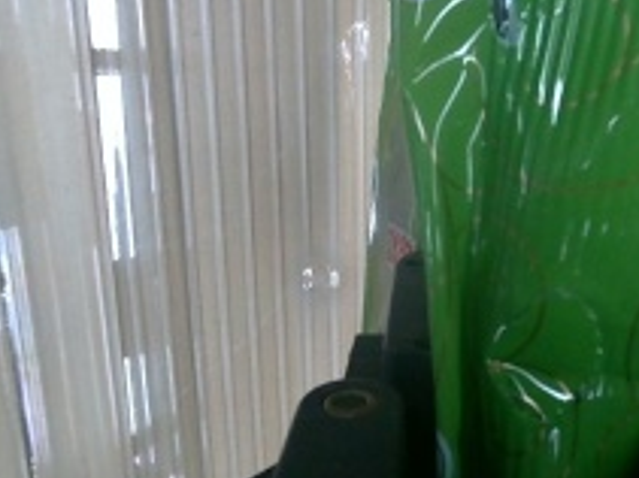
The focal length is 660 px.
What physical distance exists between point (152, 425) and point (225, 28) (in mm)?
149

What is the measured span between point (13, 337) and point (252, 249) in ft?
0.298

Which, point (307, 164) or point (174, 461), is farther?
point (174, 461)

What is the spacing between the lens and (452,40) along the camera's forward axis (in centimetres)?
6.3

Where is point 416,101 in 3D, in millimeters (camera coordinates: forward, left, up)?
(66, -10, 14)

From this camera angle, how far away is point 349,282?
251mm

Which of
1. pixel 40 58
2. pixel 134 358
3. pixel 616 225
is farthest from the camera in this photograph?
pixel 134 358

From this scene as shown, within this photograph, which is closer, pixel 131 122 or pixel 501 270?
pixel 501 270

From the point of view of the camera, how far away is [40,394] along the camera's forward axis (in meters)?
0.264

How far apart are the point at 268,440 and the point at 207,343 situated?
0.046 meters

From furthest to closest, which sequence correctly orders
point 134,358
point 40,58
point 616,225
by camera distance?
point 134,358 > point 40,58 > point 616,225

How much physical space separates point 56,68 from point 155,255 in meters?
0.070

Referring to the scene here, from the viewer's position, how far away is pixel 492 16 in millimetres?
61

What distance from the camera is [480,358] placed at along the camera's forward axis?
0.226 ft

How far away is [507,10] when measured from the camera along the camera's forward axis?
60 millimetres

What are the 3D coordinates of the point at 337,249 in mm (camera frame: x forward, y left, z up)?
(249, -8, -4)

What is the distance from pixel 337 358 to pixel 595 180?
0.673ft

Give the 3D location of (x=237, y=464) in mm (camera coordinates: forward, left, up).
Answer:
(269, 31, -90)

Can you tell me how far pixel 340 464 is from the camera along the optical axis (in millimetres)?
63

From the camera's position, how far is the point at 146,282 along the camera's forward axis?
253mm

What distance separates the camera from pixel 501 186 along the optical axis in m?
0.065

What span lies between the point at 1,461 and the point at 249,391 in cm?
9.5

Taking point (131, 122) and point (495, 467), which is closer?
point (495, 467)
